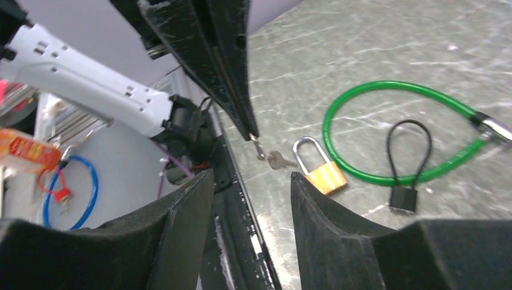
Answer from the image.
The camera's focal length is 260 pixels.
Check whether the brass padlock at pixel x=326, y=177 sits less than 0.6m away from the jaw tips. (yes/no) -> Yes
